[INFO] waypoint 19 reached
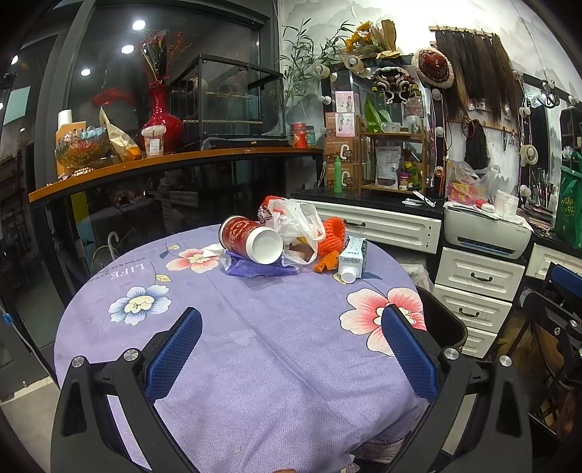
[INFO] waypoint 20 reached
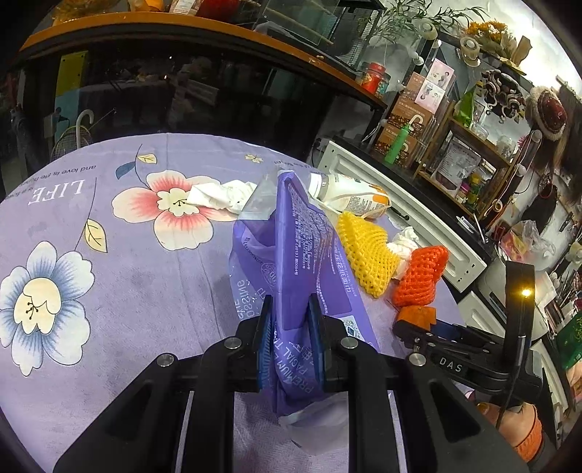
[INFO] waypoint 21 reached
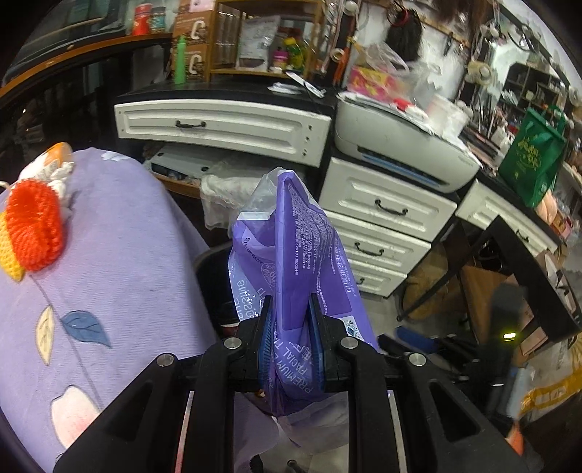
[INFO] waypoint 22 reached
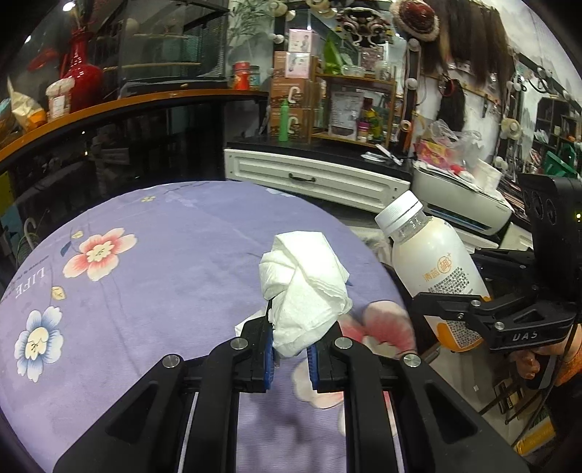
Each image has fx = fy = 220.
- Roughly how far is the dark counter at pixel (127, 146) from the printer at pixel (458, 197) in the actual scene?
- 2094 millimeters.
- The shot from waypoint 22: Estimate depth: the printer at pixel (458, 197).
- 570 millimeters.
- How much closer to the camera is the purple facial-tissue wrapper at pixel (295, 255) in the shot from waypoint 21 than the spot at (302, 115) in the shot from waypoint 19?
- 1292 millimeters.
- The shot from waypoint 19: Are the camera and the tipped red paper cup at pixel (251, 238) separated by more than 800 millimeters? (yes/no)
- No.
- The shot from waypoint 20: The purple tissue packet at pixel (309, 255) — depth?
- 124 millimeters.
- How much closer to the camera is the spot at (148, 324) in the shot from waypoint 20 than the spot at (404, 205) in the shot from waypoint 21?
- 466 millimeters.
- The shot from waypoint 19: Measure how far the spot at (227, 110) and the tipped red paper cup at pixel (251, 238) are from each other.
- 1283 millimeters.
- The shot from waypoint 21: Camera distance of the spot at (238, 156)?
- 770 millimeters.
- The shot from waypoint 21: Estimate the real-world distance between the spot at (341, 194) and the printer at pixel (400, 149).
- 227 millimeters.
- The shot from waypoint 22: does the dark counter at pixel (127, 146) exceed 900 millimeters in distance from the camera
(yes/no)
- Yes.
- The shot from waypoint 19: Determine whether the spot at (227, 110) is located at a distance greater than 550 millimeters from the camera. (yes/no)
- Yes.
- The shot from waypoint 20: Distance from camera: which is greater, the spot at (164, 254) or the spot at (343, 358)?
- The spot at (164, 254).
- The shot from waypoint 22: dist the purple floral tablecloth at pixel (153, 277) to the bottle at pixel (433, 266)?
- 315 millimeters.
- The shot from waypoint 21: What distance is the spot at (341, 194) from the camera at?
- 631 millimeters.
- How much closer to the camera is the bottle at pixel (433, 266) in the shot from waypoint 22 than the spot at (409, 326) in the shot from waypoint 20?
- 61 millimeters.
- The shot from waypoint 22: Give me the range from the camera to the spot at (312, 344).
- 79 millimeters.
